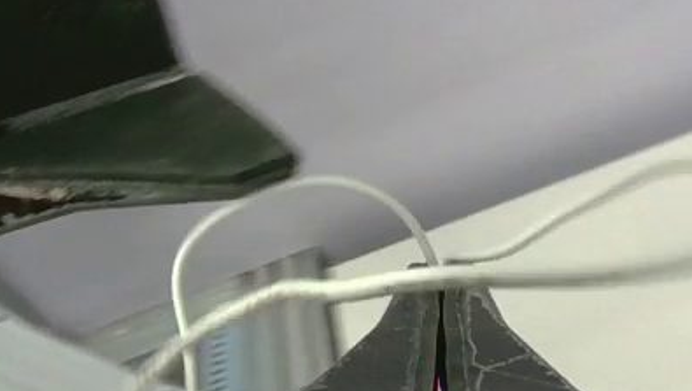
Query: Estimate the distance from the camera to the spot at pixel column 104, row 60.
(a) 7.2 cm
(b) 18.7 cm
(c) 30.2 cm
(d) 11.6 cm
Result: b
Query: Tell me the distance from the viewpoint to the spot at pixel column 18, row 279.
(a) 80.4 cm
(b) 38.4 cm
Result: a
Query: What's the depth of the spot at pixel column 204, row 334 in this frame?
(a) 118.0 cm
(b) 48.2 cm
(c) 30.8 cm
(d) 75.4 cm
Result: d
